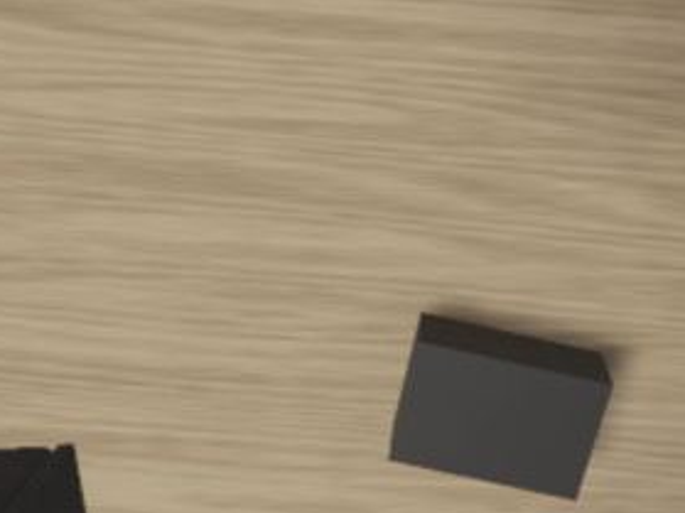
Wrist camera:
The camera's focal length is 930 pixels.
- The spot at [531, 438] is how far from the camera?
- 35.9 centimeters.
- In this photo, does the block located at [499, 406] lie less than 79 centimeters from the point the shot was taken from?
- Yes.
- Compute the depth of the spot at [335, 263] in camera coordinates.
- 38.1 centimeters.
